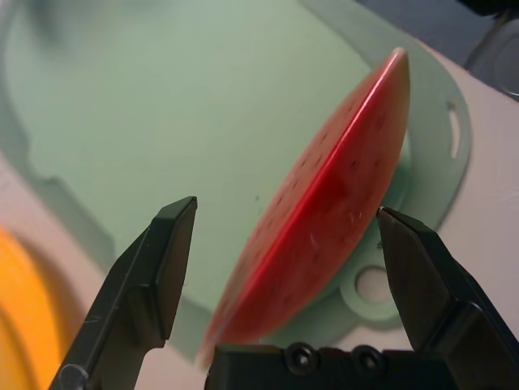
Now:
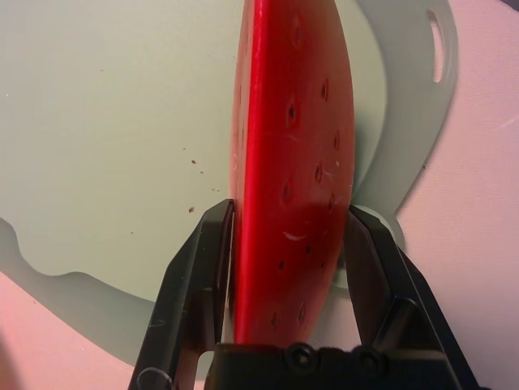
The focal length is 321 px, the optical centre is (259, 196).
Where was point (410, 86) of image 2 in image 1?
[430, 158]
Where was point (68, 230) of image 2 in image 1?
hidden
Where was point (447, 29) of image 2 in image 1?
[463, 117]
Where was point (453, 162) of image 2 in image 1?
[463, 222]
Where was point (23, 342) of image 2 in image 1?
hidden
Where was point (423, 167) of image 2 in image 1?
[437, 223]
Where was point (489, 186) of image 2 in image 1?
[494, 245]
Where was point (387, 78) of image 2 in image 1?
[411, 150]
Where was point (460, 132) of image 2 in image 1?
[470, 198]
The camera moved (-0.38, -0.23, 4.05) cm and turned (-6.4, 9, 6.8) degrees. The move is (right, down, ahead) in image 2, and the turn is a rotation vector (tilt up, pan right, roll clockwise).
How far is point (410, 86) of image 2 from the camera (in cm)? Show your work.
Match in image 1: (430, 158)
Lens distortion: small
Corrected for the turn = (430, 158) rotated by (6.4, -9, -6.8) degrees = (365, 108)
Shift in x = 365 - 410 = -45 px
Pixels from centre = 365 - 259 = 106 px
Depth = (focal length * move right - pixels from centre * move ahead) / shift = (321 * (-0.38) - 106 * 4.05) / (-45) = (-121.98 - 429.3) / (-45) = -551.28 / (-45) = 12.3 cm
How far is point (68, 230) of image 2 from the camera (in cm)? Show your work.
Match in image 1: hidden, so can't triangulate
Depth by eye: about 15.5 cm
